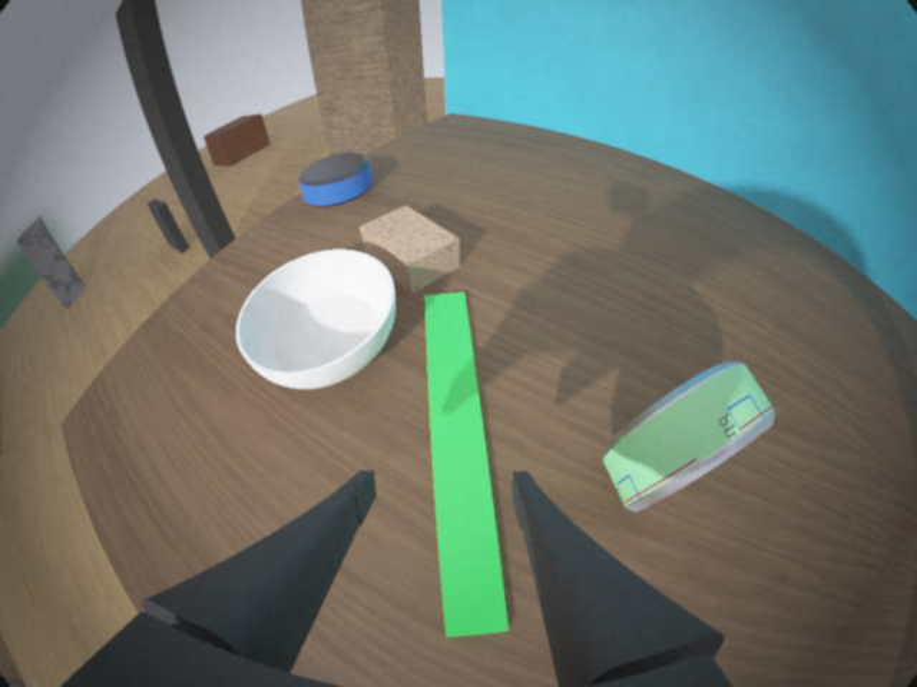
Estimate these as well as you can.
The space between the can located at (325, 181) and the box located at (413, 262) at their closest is 3.9 inches.
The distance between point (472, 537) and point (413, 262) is 7.0 inches.
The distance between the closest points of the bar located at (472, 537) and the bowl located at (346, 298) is 0.9 inches.
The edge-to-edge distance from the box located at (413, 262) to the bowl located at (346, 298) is 0.7 inches.
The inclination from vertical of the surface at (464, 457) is 90 degrees.
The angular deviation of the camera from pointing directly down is 38 degrees.
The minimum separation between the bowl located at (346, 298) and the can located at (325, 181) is 5.5 inches.
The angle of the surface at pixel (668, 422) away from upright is 44 degrees.
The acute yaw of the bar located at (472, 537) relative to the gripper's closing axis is 85 degrees.
